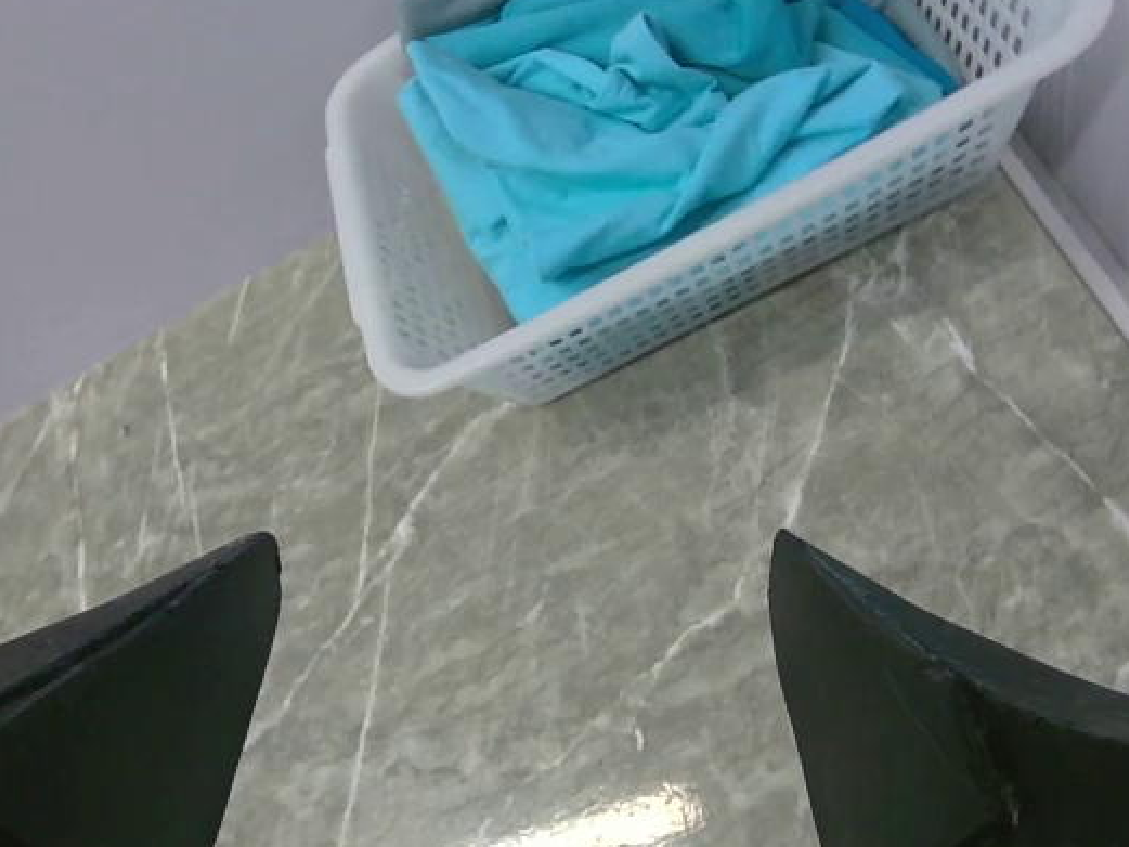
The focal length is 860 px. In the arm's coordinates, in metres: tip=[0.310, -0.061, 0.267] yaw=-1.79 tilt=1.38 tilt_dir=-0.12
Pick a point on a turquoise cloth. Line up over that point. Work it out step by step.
Turquoise cloth: pixel (592, 122)
Going straight down, the gripper lands at: (815, 753)
Error right in the picture: about -0.055 m
Error up in the picture: about 0.305 m
Picture right, in the arm's axes = (cos(yaw), sin(yaw)) = (cos(-1.79), sin(-1.79)) = (-0.217, -0.976)
Picture up, in the arm's axes = (-sin(yaw), cos(yaw)) = (0.976, -0.217)
Move = error right * picture right + error up * picture up = -0.055 * (-0.217, -0.976) + 0.305 * (0.976, -0.217) = (0.310, -0.013) m
Target = tip + move = (0.310, -0.061) + (0.310, -0.013) = (0.620, -0.074) m
Distance to move = sqrt(0.310^2 + (-0.013)^2) = 0.310 m
Lined up before the move (within 0.02 m)? 0.310 >= 0.02, so no
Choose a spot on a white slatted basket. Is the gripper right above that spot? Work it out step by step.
White slatted basket: pixel (1017, 3)
Going straight down, the gripper lands at: (815, 753)
Error right in the picture: about 0.142 m
Error up in the picture: about 0.288 m
Picture right, in the arm's axes = (cos(yaw), sin(yaw)) = (cos(-1.79), sin(-1.79)) = (-0.217, -0.976)
Picture up, in the arm's axes = (-sin(yaw), cos(yaw)) = (0.976, -0.217)
Move = error right * picture right + error up * picture up = 0.142 * (-0.217, -0.976) + 0.288 * (0.976, -0.217) = (0.250, -0.201) m
Target = tip + move = (0.310, -0.061) + (0.250, -0.201) = (0.560, -0.262) m
Distance to move = sqrt(0.250^2 + (-0.201)^2) = 0.321 m
Lined up (within 0.02 m)? 0.321 >= 0.02, so no
